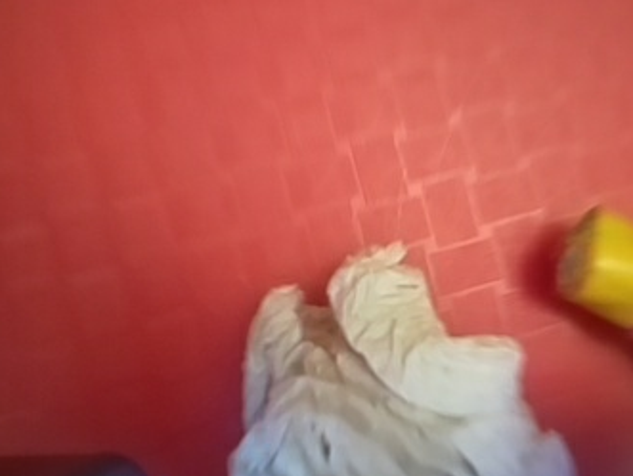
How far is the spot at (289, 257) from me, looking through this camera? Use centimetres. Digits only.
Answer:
8.7
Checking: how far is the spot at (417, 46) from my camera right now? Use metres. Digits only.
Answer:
0.090
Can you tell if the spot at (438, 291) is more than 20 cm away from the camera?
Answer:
No
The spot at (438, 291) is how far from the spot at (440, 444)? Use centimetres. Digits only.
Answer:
3.0
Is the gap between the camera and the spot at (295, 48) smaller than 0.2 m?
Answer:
Yes
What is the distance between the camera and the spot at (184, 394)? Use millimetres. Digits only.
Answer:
86
